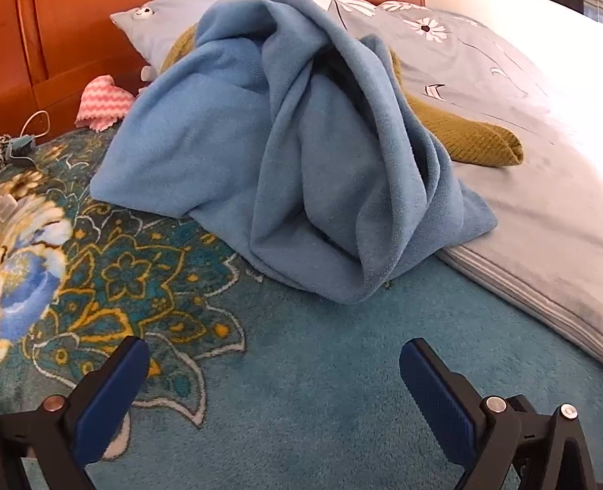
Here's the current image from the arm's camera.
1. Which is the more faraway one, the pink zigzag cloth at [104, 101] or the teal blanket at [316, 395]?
pink zigzag cloth
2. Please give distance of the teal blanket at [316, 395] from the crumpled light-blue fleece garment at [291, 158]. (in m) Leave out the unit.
0.115
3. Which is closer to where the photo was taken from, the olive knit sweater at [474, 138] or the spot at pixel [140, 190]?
spot at pixel [140, 190]
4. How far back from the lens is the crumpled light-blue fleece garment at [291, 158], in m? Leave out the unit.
0.154
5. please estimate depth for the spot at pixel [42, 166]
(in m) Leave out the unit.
0.268
